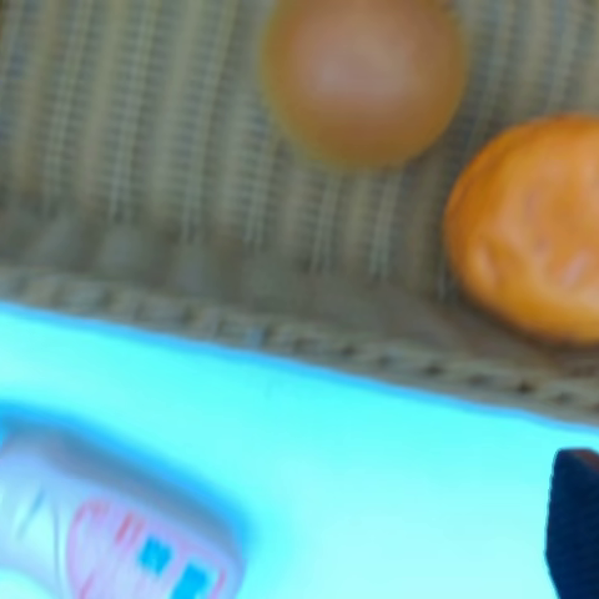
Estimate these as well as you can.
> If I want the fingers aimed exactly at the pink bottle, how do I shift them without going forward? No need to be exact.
left: 58mm; down: 96mm
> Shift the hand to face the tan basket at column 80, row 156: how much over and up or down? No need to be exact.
left: 65mm; up: 17mm
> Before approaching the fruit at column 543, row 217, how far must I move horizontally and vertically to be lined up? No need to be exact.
right: 91mm; up: 8mm
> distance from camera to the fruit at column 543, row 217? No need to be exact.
240mm
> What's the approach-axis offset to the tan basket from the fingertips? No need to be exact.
186mm
